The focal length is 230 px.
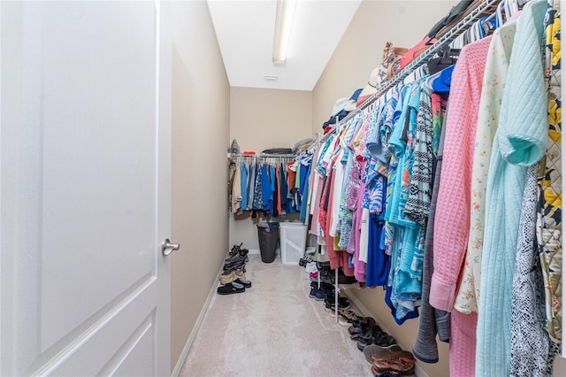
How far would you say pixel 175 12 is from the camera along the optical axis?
1283mm

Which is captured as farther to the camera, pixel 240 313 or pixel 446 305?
pixel 240 313

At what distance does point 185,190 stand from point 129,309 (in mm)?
915

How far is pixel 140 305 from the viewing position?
0.69 m

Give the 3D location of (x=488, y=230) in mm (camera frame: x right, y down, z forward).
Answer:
(455, 93, 512)

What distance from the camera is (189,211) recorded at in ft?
5.09

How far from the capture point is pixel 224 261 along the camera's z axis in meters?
3.22

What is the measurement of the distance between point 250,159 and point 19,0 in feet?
11.1

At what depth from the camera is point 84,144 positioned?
1.57 feet

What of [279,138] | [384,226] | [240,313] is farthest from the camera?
[279,138]

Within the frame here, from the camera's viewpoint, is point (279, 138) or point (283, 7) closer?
point (283, 7)

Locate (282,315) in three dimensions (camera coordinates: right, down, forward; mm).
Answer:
(-4, 1098, 2002)

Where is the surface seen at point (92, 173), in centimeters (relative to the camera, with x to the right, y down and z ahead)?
(-41, -3, 50)

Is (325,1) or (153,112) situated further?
(325,1)

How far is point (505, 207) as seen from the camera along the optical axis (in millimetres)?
498

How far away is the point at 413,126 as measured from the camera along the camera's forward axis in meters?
0.83

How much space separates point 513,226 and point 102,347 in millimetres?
935

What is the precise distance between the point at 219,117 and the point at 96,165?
2.49 m

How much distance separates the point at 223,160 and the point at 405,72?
8.20 feet

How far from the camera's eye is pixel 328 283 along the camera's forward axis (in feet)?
7.86

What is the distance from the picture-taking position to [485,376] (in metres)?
0.50

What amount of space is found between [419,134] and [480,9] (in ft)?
1.37

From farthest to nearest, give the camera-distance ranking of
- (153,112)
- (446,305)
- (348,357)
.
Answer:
(348,357) → (153,112) → (446,305)
